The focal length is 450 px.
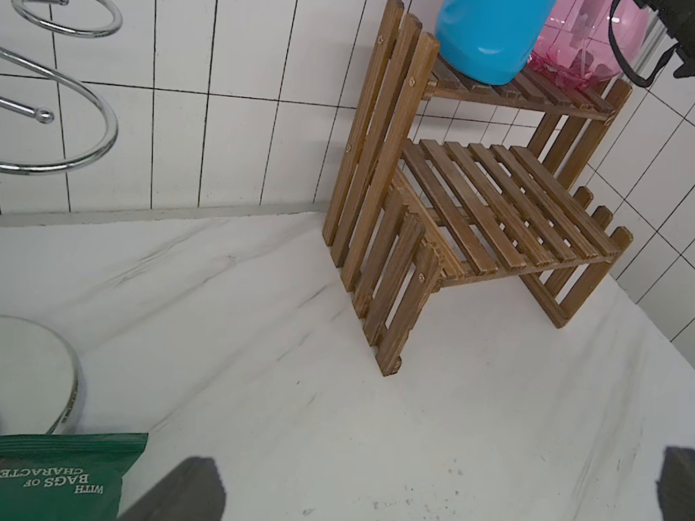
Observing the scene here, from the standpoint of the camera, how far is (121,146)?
0.508 metres

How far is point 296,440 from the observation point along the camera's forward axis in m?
0.420

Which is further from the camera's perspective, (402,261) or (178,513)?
(402,261)

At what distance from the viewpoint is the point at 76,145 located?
49.0cm

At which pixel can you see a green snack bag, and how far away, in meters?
(34,501), 0.315 meters

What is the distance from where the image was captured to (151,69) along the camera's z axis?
0.466 metres

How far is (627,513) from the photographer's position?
0.448m

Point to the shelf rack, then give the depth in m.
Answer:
(494, 208), 0.481 m

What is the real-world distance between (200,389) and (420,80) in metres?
0.315

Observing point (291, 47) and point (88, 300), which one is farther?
point (291, 47)

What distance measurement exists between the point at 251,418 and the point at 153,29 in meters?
0.346

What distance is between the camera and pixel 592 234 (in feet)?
1.636

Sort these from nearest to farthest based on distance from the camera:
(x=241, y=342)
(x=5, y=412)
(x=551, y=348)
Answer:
(x=5, y=412)
(x=241, y=342)
(x=551, y=348)

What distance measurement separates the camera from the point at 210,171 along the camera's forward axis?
0.567m

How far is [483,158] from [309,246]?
9.51 inches

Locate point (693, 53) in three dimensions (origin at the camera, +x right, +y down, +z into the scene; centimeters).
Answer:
(22.1, -12.4, 24.7)

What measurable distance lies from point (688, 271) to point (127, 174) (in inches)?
30.90

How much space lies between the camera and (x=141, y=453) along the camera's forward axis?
0.367 metres

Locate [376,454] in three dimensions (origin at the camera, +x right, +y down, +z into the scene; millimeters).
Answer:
(31, 163, 428)
